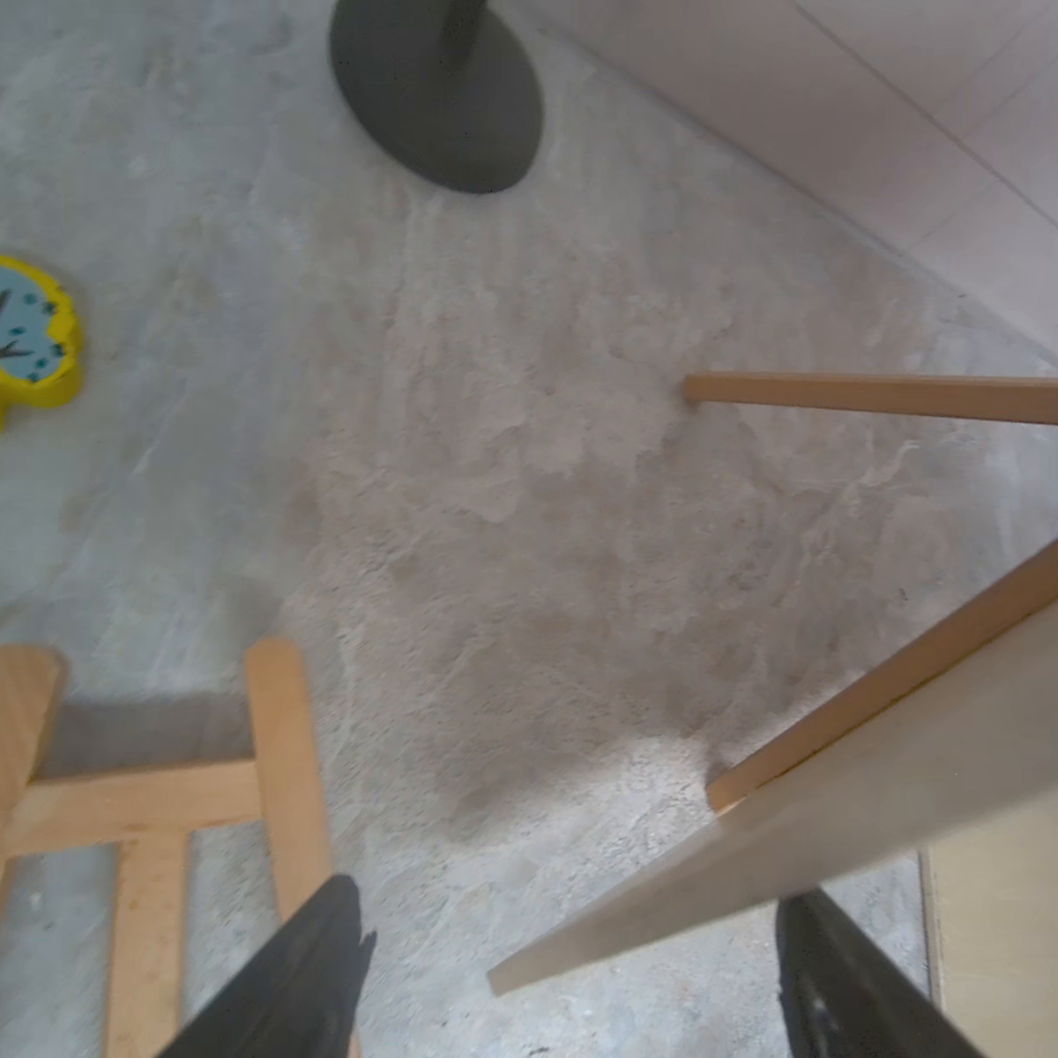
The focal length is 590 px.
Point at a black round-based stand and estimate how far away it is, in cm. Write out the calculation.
Position in the image: (430, 63)
Opposite edges: (345, 96), (540, 96)
Apparent size = 540 − 345 = 195 px
True size ≈ 10.6 cm
Depth = focal length × true size ÷ apparent size = 590 × 10.6 ÷ 195 = 32.1 cm
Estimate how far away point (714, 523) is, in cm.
34.9
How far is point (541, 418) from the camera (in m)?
0.31
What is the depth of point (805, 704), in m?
0.35
